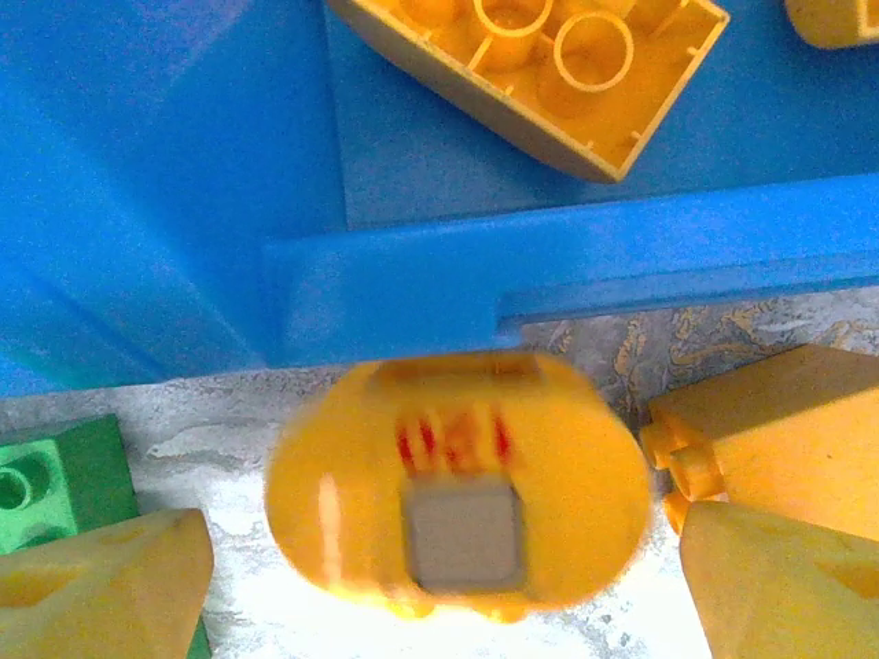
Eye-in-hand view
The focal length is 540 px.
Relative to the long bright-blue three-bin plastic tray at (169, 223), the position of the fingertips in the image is lower.
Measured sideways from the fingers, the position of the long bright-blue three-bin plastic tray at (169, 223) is 2.4 centimeters left.
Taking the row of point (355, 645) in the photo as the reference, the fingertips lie above it.
